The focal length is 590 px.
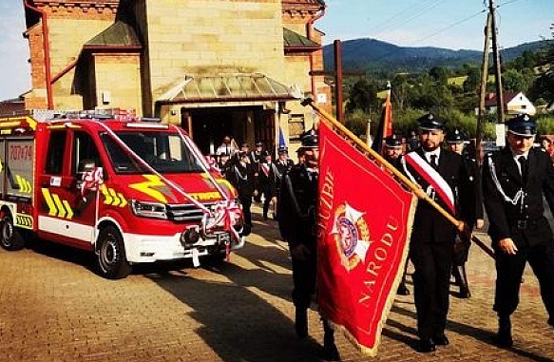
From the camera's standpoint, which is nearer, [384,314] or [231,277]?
[384,314]

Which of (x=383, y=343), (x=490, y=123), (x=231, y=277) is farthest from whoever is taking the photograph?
(x=490, y=123)

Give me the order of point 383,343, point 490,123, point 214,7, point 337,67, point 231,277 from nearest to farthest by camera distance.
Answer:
point 383,343 → point 231,277 → point 337,67 → point 214,7 → point 490,123

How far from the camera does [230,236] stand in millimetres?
8967

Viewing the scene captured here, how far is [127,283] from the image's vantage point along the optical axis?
28.1 feet

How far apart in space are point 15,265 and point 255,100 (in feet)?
36.7

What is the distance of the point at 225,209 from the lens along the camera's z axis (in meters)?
8.90

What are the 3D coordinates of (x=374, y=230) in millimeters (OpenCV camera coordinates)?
(758, 382, 4603)

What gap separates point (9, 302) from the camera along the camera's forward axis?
7615 mm

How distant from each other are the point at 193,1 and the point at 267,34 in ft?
9.77

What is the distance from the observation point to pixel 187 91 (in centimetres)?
1972

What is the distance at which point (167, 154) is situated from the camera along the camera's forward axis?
31.5 ft

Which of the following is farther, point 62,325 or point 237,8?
point 237,8

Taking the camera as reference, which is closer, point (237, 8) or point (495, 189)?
point (495, 189)

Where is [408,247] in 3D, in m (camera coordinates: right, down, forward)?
(0.99, 0.50, 4.48)

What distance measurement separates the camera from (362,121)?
6096 centimetres

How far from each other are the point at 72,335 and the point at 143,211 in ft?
8.26

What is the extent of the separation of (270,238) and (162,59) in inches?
415

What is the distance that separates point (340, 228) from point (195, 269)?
204 inches

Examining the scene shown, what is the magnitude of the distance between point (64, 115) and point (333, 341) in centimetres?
773

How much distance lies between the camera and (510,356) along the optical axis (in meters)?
5.11

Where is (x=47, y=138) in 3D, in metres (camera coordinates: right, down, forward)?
(-4.08, -0.76, 10.51)

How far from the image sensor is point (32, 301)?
7650 mm
